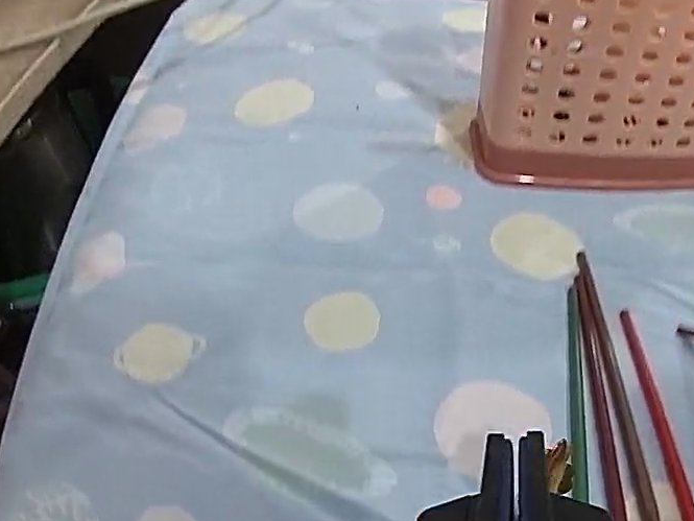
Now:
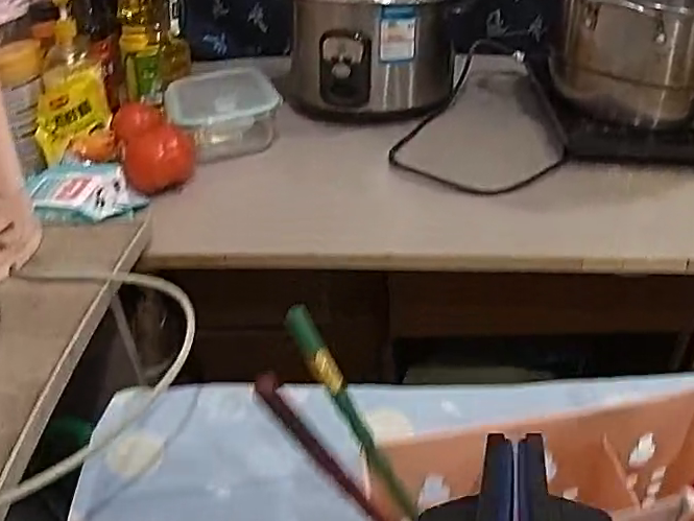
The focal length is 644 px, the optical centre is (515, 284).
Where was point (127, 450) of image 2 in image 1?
[207, 24]
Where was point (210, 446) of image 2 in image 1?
[295, 21]
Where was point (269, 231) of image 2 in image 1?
out of view
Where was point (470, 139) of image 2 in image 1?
out of view
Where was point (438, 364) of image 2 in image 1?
hidden
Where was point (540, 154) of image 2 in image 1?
out of view
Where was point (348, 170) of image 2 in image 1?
out of view
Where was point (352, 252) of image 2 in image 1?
out of view
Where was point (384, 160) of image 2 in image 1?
out of view
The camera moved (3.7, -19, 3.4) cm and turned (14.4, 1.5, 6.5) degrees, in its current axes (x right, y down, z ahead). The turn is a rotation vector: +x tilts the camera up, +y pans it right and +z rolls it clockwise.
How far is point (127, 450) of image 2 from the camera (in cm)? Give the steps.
Same point in image 1: (207, 24)
Lens distortion: too large to triangulate
Depth: about 42.5 cm
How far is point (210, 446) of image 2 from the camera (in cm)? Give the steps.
Same point in image 1: (295, 21)
Lens distortion: too large to triangulate
Depth: about 44.7 cm
